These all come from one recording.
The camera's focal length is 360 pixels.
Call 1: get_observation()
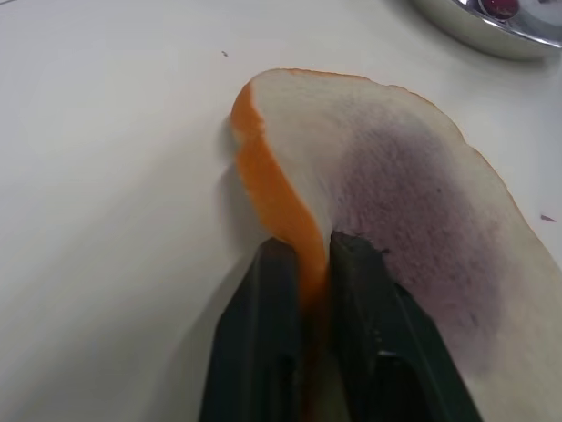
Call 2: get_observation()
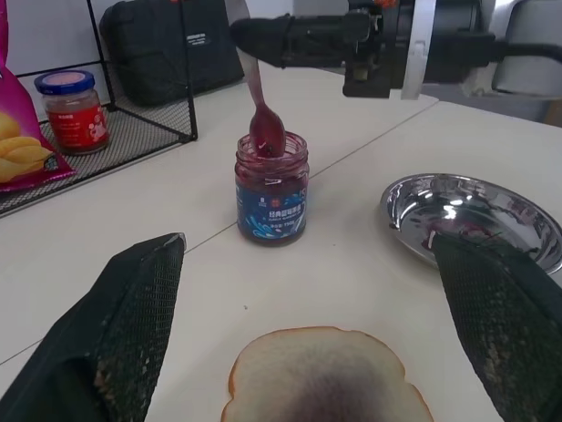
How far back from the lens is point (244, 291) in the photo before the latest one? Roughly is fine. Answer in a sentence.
Looking through the camera, point (244, 291) in the photo before the latest one is about 73 millimeters away.

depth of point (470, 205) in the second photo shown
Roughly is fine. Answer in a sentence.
The distance between the lens and point (470, 205) in the second photo shown is 324 millimeters.

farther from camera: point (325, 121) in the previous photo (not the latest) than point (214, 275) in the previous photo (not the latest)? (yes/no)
yes

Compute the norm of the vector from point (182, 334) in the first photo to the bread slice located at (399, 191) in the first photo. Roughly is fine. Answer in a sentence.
Measured in 3D, the distance from point (182, 334) in the first photo to the bread slice located at (399, 191) in the first photo is 78 millimeters.

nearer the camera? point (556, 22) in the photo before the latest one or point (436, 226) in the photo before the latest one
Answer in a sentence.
Out of point (556, 22) in the photo before the latest one and point (436, 226) in the photo before the latest one, closest to the camera is point (436, 226) in the photo before the latest one.

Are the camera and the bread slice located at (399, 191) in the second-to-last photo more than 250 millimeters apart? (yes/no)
no

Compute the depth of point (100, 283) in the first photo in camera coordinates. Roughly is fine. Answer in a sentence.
The depth of point (100, 283) in the first photo is 92 millimeters.

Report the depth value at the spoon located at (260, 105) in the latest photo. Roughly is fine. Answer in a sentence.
Measured from the camera, the spoon located at (260, 105) in the latest photo is 246 millimeters away.

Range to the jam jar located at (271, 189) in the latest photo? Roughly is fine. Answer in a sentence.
The camera is separated from the jam jar located at (271, 189) in the latest photo by 255 millimeters.

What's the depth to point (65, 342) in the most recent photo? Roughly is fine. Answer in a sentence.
The distance from the camera to point (65, 342) in the most recent photo is 57 millimeters.

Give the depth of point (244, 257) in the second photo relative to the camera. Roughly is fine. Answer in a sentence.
Seen from the camera, point (244, 257) in the second photo lies at a depth of 280 millimeters.

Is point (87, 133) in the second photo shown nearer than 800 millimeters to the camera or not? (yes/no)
yes

